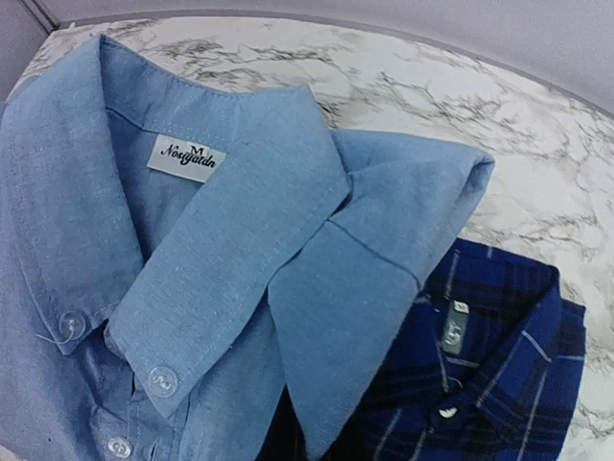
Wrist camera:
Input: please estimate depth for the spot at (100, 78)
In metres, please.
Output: 0.135 m.
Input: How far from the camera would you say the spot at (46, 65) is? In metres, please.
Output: 0.418 m.
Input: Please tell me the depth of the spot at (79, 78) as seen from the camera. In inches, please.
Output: 5.2 in.
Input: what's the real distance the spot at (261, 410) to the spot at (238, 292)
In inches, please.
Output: 1.7 in.
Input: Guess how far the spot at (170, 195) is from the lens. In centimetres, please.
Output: 14.8 cm.
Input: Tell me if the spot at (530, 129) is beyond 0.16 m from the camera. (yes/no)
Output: Yes.
